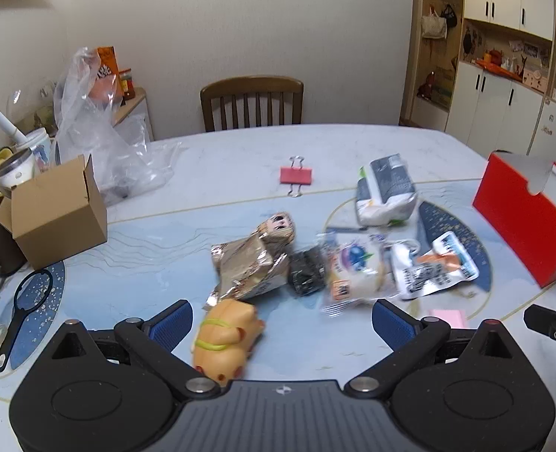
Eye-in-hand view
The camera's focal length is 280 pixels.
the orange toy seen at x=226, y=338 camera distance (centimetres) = 19
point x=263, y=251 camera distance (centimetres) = 26
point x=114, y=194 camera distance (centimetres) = 41
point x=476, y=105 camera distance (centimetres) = 181
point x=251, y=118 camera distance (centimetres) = 122
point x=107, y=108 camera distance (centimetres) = 46
